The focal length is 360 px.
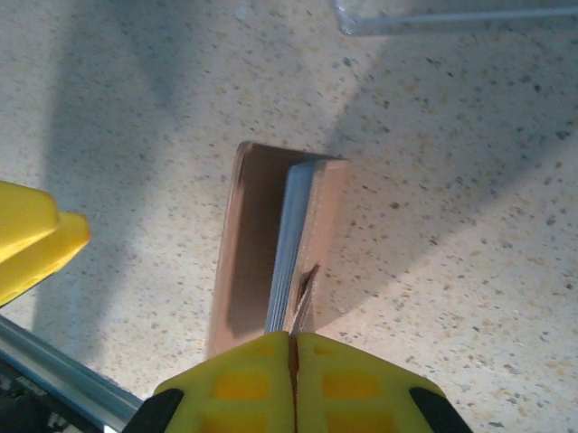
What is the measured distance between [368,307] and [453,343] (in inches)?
1.67

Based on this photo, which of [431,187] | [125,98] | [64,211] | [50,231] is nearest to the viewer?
[50,231]

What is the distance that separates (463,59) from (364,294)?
11.8 cm

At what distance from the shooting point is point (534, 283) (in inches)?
5.81

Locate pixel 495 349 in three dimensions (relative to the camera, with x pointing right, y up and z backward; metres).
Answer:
(0.093, -0.060, -0.157)

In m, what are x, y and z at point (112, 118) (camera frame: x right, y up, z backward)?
(-0.130, 0.072, -0.259)

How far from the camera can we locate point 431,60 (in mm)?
157

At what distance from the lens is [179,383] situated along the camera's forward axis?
6.5cm

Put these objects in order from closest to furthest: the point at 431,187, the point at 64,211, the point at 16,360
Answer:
1. the point at 431,187
2. the point at 64,211
3. the point at 16,360

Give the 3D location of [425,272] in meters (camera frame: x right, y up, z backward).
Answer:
(0.065, -0.027, -0.168)

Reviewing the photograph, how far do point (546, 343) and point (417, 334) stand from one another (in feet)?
0.173

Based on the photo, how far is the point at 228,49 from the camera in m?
0.206

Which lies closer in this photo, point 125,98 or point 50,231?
point 50,231

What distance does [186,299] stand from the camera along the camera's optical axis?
0.244 m

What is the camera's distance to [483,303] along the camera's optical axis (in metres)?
0.157

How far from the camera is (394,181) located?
0.558ft

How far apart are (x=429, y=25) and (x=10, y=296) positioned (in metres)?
0.237

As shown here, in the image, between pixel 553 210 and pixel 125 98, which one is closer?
pixel 553 210

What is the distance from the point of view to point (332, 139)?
18.3 centimetres

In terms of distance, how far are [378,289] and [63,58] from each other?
0.294 m

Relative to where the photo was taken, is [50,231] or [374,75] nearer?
[50,231]

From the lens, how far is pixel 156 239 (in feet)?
0.824
